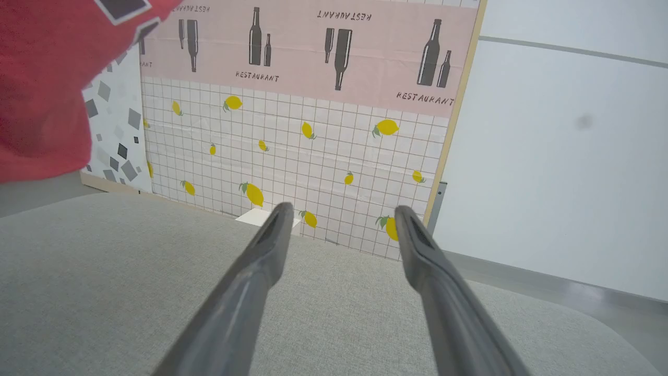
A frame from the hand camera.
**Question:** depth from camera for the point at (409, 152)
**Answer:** 0.850 meters

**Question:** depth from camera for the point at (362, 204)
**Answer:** 0.944 meters

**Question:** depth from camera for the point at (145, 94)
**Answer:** 1.086 meters

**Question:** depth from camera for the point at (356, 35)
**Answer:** 0.804 meters

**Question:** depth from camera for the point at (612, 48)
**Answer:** 0.761 meters

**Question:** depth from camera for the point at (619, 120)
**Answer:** 0.803 meters

